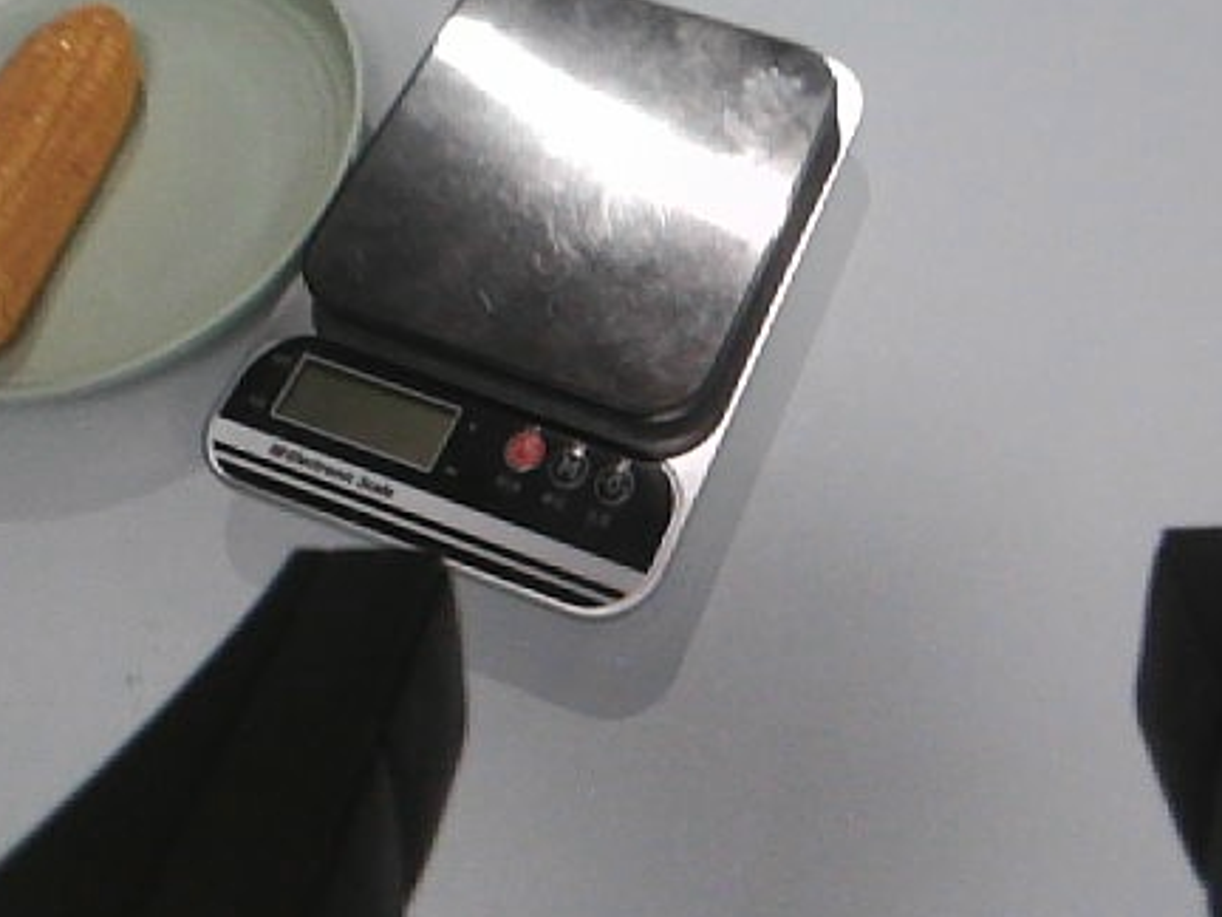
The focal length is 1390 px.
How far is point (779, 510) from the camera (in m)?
0.420
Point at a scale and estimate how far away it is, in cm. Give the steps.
Position in the image: (547, 264)
Edges: (340, 188), (751, 365)
Apparent size = √((751 − 340)² + (365 − 188)²) = 447 px
Actual size ≈ 14.2 cm
Depth = focal length × actual size / apparent size = 1390 × 14.2 / 447 = 44.2 cm
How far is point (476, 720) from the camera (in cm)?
39.3
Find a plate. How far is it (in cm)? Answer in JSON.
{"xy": [241, 145], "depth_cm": 48.9}
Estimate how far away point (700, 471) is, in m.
0.404
